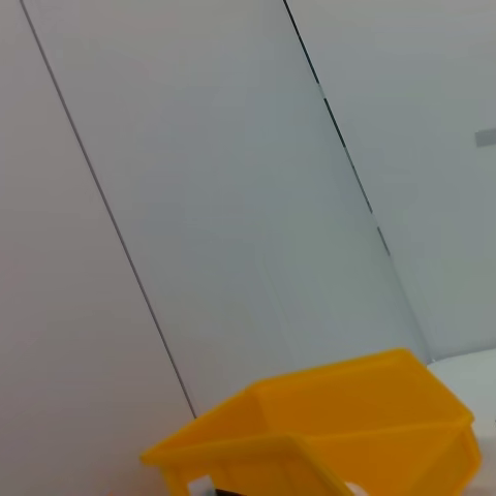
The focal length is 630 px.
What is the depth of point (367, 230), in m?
0.901
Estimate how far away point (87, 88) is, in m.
0.642
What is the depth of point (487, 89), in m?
0.777
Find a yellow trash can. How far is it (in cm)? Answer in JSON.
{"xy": [371, 423], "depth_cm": 52.3}
